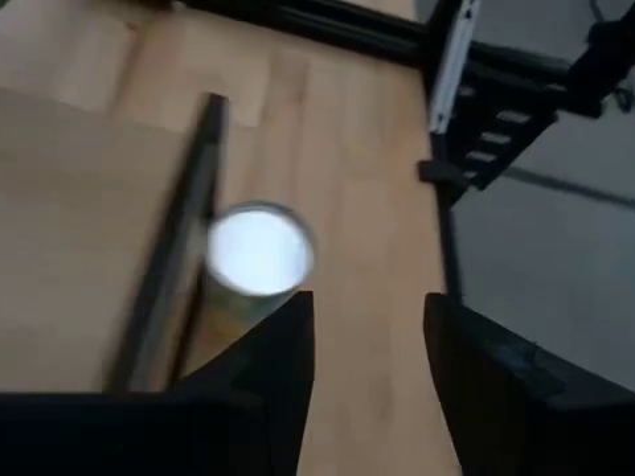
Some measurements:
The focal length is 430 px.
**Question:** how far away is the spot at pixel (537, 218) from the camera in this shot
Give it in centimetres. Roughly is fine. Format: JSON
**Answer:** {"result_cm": 163}

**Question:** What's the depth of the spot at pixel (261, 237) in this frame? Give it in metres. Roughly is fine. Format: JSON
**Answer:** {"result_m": 0.28}

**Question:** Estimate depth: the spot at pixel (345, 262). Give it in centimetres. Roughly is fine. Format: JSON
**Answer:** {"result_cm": 40}

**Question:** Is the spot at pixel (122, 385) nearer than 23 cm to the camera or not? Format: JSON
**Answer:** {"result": true}

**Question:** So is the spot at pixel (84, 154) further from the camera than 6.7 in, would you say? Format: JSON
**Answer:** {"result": true}

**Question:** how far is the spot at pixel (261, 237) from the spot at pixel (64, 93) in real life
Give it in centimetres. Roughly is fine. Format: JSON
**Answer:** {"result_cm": 28}

